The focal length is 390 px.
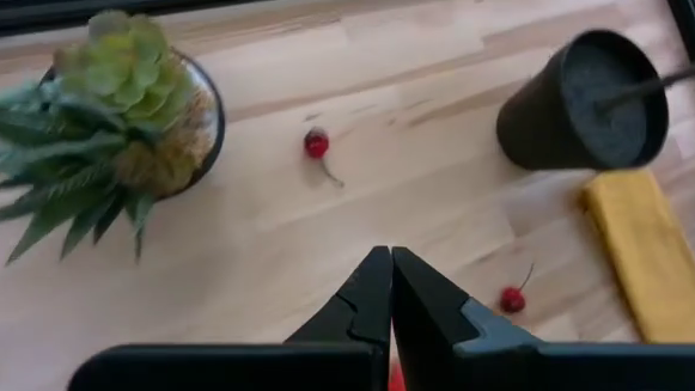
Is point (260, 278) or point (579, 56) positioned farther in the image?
point (579, 56)

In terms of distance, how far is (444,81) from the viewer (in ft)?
1.249

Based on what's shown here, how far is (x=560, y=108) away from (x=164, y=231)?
316 millimetres

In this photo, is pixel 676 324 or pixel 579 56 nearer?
pixel 579 56

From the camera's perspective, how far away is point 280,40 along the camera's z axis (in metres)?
0.336

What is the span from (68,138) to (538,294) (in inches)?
15.56

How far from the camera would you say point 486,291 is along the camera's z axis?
0.359 m

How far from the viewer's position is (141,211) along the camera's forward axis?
0.198m

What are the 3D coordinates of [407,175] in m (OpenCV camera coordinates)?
(0.055, -0.019, 0.353)

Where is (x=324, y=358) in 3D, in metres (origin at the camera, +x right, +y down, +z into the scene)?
(-0.002, 0.015, 0.035)

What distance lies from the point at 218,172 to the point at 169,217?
4.8 centimetres

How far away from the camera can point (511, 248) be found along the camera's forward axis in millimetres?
374

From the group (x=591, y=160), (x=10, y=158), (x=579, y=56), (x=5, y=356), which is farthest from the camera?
(x=579, y=56)

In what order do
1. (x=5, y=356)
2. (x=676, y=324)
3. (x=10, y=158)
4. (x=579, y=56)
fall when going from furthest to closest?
(x=676, y=324)
(x=579, y=56)
(x=5, y=356)
(x=10, y=158)

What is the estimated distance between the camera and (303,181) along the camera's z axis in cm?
32.4

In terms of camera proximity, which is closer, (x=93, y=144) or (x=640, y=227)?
(x=93, y=144)

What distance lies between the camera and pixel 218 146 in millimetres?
254

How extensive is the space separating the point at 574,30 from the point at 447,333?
515 millimetres

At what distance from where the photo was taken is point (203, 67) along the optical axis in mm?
312

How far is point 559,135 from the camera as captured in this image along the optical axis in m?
0.308

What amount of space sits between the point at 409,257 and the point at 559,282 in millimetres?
358

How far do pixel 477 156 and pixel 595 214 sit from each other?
150 millimetres

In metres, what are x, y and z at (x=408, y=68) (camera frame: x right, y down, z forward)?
(0.059, -0.122, 0.371)
